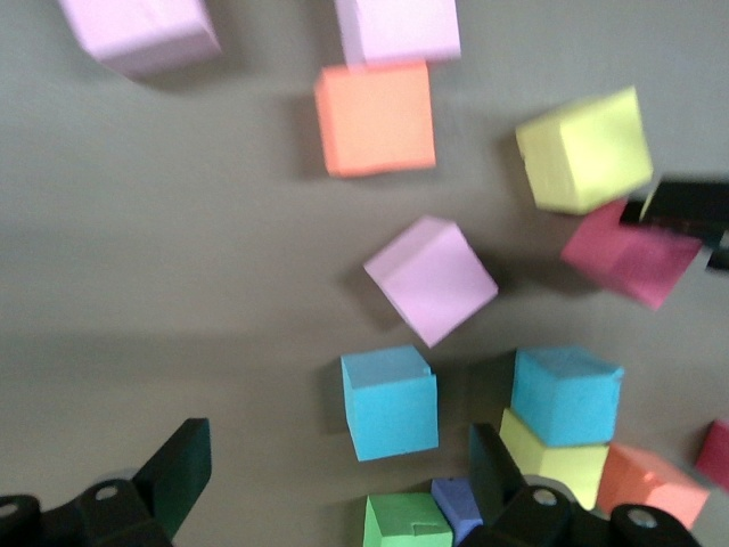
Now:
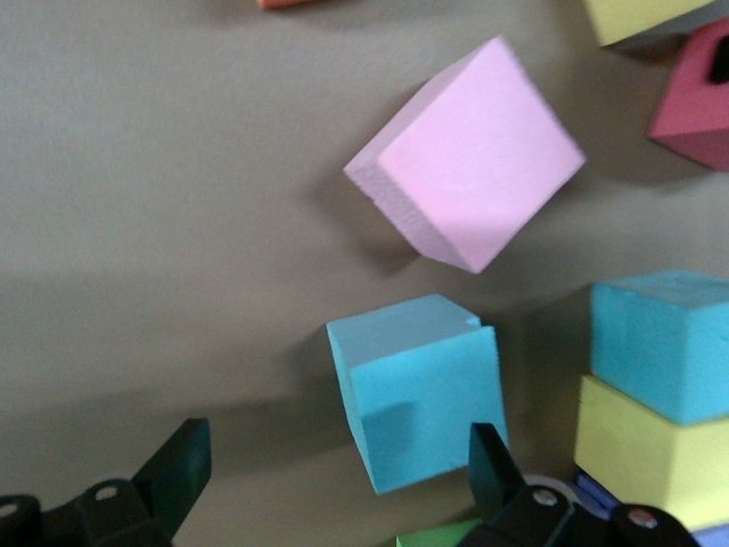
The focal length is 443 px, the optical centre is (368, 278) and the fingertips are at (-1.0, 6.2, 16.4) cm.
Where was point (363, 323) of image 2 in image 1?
[363, 360]
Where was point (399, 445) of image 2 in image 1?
[375, 435]
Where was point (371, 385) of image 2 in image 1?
[362, 400]
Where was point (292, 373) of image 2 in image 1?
[315, 383]
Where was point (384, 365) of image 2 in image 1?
[371, 390]
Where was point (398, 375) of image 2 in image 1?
[378, 396]
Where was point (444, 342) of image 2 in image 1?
[408, 381]
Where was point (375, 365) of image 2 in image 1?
[365, 389]
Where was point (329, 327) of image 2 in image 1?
[342, 359]
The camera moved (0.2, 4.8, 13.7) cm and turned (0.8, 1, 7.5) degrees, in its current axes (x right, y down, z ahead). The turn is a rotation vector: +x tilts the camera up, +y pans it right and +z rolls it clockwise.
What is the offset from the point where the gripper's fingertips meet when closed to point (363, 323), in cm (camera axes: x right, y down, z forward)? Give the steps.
In image 1: (363, 360)
Lens distortion: small
With the camera's turn undone = (363, 360) rotated by (-0.8, -1, -7.5) degrees = (366, 367)
Disparity in y = 367 − 323 = 44 px
Pixels from centre = 367 − 278 = 89 px
Depth = (focal length × move down − pixels from centre × move ahead) ÷ disparity = (443 × 4.8 − 89 × 13.7) ÷ 44 = (2126.4 − 1219.3) ÷ 44 = 907.1 ÷ 44 = 20.6 cm
Right of the camera = (x − centre x) × depth ÷ focal length = (363 − 368) × 20.6 ÷ 443 = -0.2 cm
Down from the camera = (y − centre y) × depth ÷ focal length = (323 − 278) × 20.6 ÷ 443 = 2.1 cm
From the fingertips = (right, down, depth) − fingertips = (-0.2, 2.1, 20.6) − (-1.0, 6.2, 16.4) = (0.8, -4.1, 4.2) cm
Between the fingers? no
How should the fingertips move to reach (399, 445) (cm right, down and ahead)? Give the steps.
In image 1: (375, 435)
Lens distortion: small, but the point shifts too little to triangulate reliably
Depth ≈ 18.0 cm
Right of the camera = (x − centre x) × depth ÷ focal length = (399 − 368) × 18.0 ÷ 443 = 1.3 cm
Down from the camera = (y − centre y) × depth ÷ focal length = (445 − 278) × 18.0 ÷ 443 = 6.8 cm
From the fingertips = (right, down, depth) − fingertips = (1.3, 6.8, 18.0) − (-1.0, 6.2, 16.4) = (2.3, 0.6, 1.6) cm
Between the fingers? no
